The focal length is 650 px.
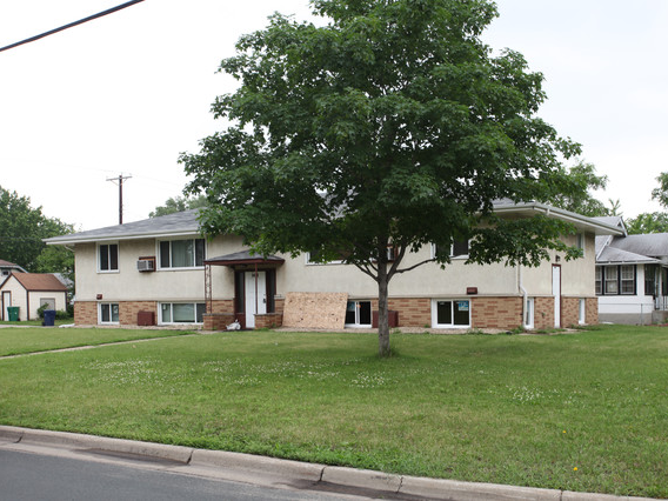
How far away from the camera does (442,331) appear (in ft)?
68.2

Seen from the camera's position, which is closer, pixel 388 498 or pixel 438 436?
pixel 388 498

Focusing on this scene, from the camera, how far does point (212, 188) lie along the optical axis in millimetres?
12533

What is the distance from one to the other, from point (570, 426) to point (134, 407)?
5652mm

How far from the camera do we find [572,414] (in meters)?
7.85

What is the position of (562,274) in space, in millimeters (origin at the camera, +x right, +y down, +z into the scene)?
(8472, 893, 24070)

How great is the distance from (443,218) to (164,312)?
1847 centimetres

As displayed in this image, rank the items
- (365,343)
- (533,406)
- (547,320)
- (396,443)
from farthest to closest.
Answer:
(547,320)
(365,343)
(533,406)
(396,443)

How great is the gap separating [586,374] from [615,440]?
463 centimetres

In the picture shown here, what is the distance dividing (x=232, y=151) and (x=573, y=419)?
341 inches

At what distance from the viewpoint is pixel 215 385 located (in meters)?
10.6

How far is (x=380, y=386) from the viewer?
33.1 ft

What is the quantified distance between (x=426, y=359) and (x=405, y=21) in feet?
21.8

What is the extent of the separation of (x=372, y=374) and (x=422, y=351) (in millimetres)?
4263

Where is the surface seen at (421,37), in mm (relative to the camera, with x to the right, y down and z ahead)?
(1655, -4033, 12270)

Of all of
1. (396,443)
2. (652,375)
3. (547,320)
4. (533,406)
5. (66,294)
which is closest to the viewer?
(396,443)

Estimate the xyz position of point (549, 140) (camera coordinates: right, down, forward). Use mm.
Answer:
(4350, -2217, 13098)

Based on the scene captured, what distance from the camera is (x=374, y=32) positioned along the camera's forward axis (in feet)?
38.2

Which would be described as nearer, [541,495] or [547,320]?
[541,495]

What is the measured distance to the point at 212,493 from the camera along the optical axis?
5849 millimetres

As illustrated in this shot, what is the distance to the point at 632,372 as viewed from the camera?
1126 centimetres

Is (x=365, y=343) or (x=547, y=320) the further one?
(x=547, y=320)

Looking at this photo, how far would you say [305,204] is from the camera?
42.1 feet
